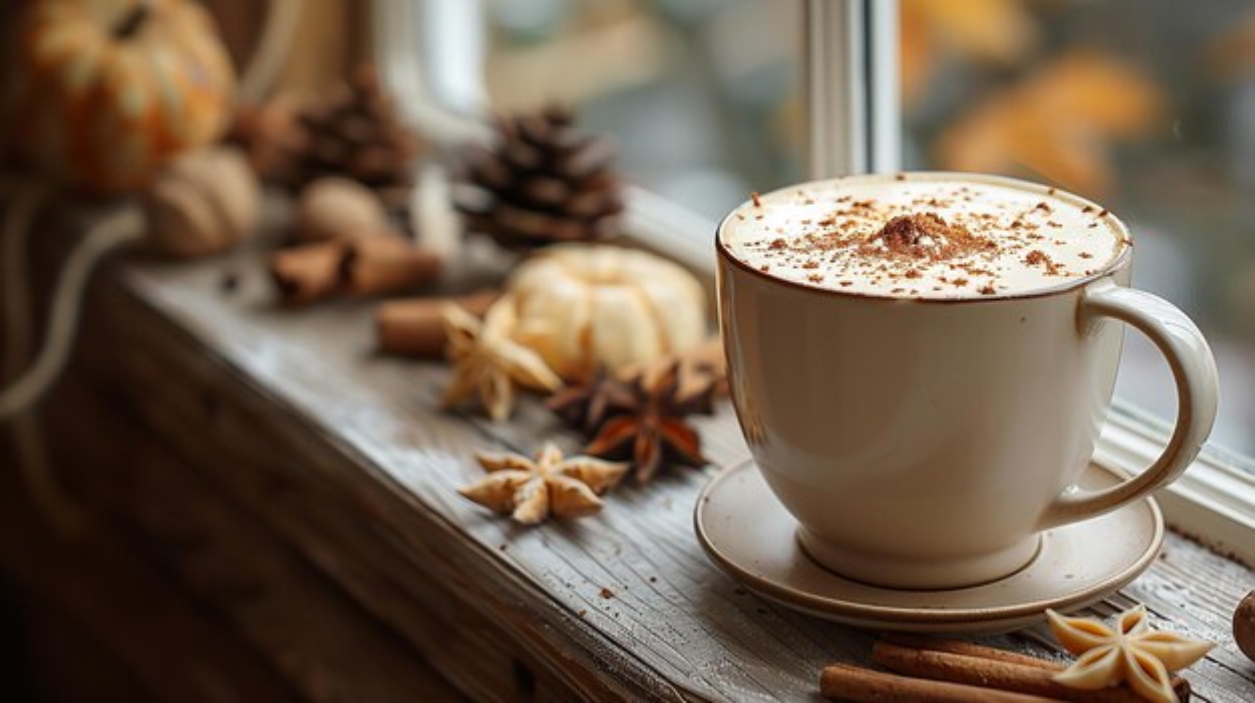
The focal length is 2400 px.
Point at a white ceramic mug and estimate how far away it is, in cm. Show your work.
Pixel: (945, 411)
Edge pixels: (740, 419), (1213, 399)
Size in pixels = √((1213 - 740)² + (419 - 399)²) = 473 px
Real size ≈ 11.2 cm
Distance from the camera = focal length × real size / size in pixels = 2400 × 11.2 / 473 = 56.8 cm
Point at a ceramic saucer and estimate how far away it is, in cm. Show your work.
Pixel: (967, 609)
Edge pixels: (702, 545), (1139, 573)
Size in pixels = √((1139 - 702)² + (573 - 545)²) = 438 px
Real size ≈ 11.0 cm
Distance from the camera = focal length × real size / size in pixels = 2400 × 11.0 / 438 = 60.3 cm
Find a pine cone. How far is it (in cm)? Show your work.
Pixel: (341, 141)
Edge pixels: (251, 139), (417, 139)
Size in pixels = 417 - 251 = 166 px
Real size ≈ 6.4 cm
Distance from the camera = focal length × real size / size in pixels = 2400 × 6.4 / 166 = 92.5 cm
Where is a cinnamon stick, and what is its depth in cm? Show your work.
Pixel: (971, 649)
Edge pixels: (883, 635), (1065, 665)
Size in pixels = √((1065 - 883)² + (665 - 635)²) = 184 px
Real size ≈ 4.5 cm
Distance from the camera = focal length × real size / size in pixels = 2400 × 4.5 / 184 = 58.7 cm
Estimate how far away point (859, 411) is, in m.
0.564
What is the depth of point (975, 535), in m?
0.581
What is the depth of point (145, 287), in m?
0.858
